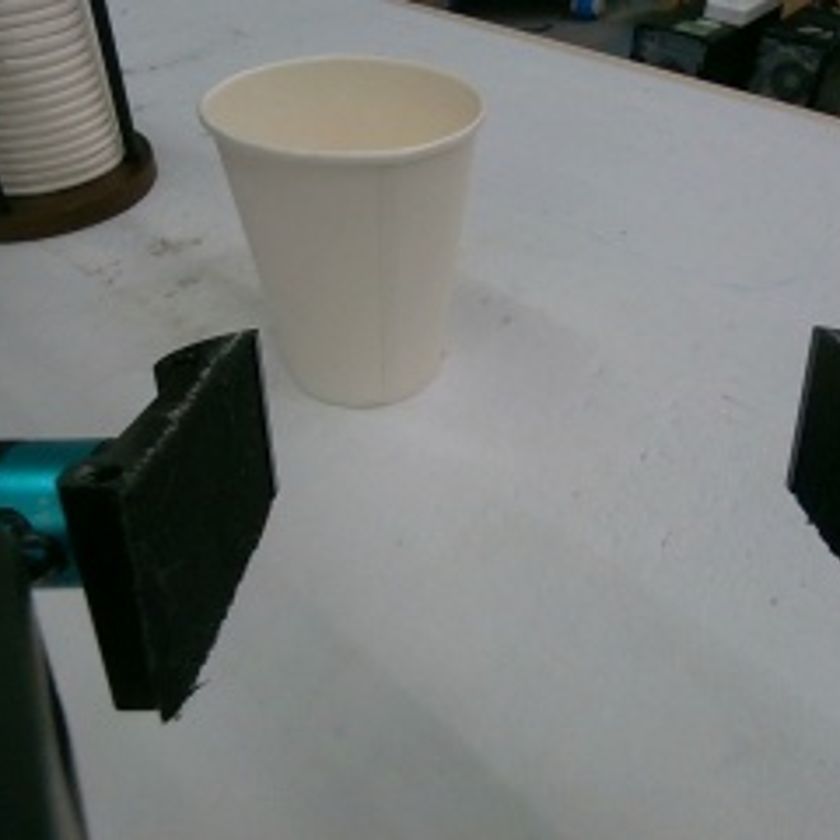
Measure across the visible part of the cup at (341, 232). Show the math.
Physical size ~ 10.7 cm
Endpoints: (341, 57), (341, 404)
Size in the image = 404 - 57 = 347 px
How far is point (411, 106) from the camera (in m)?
0.234
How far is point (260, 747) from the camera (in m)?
0.168
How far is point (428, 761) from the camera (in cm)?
16.7
